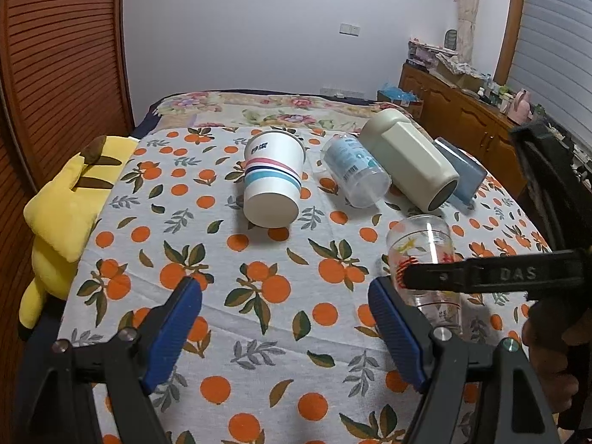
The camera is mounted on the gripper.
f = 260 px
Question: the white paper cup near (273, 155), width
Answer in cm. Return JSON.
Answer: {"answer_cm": 5.3}

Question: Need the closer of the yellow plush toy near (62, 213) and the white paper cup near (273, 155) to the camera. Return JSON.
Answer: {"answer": "white paper cup"}

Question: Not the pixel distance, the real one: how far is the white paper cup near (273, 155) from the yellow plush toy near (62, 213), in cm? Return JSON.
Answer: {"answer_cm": 35.8}

